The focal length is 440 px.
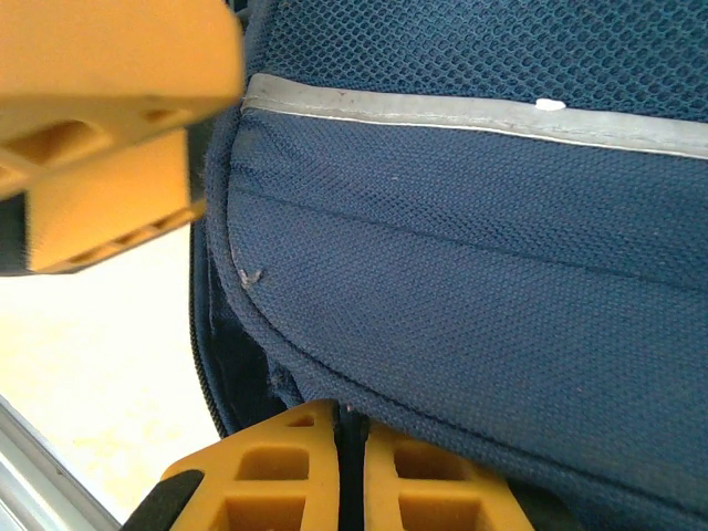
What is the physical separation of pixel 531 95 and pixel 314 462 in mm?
72

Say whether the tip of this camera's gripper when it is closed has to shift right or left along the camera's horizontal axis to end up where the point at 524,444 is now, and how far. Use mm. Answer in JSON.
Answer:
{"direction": "right", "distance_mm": 23}

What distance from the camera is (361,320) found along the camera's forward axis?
2.96 inches

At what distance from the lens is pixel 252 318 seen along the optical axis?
0.264 ft

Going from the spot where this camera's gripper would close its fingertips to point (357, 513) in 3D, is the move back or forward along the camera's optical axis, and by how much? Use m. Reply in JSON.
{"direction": "back", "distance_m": 0.023}

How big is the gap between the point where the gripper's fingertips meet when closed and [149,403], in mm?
145

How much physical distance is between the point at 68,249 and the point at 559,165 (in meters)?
0.11

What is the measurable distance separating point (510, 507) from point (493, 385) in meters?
0.02

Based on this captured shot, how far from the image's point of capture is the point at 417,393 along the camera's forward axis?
0.07 meters

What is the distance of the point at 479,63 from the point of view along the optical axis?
81 mm

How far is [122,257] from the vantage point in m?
0.21

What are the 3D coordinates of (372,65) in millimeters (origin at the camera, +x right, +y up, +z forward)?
(4, 40, 88)

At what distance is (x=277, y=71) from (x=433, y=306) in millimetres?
62

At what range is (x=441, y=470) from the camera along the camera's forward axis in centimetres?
7.1

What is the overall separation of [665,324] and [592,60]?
4.6 cm

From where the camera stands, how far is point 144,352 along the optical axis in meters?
0.20

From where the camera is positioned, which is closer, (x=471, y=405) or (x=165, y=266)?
(x=471, y=405)

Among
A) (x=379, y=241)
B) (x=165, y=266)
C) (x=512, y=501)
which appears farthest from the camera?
(x=165, y=266)

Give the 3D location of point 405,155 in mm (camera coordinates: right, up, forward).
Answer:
(10, 20, 80)

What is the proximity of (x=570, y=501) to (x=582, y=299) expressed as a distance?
0.03 meters

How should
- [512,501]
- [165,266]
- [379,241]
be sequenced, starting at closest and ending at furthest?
[512,501] → [379,241] → [165,266]

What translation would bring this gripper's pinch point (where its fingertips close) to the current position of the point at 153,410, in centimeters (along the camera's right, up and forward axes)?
(-9.2, -3.4, 10.5)

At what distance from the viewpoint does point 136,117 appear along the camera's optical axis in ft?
0.21

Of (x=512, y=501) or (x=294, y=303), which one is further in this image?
(x=294, y=303)

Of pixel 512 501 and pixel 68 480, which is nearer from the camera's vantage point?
pixel 512 501

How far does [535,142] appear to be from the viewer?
2.93 inches

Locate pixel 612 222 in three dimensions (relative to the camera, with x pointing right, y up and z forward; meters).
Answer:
(0.041, 0.006, 0.068)
